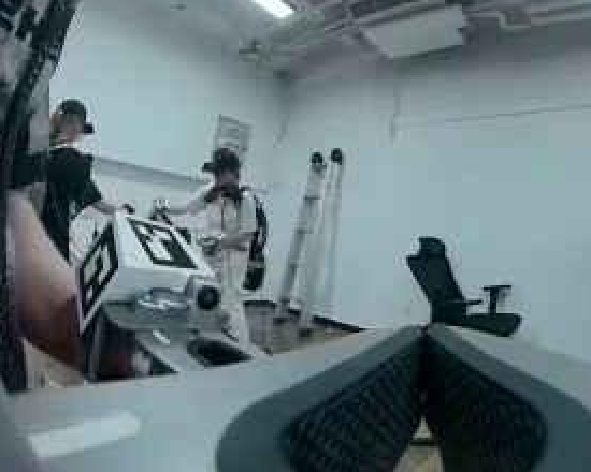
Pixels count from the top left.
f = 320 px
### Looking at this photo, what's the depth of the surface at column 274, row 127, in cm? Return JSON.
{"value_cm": 427.4}

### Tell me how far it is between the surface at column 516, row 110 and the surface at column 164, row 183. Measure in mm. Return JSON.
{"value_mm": 3486}

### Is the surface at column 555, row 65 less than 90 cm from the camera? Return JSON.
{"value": false}

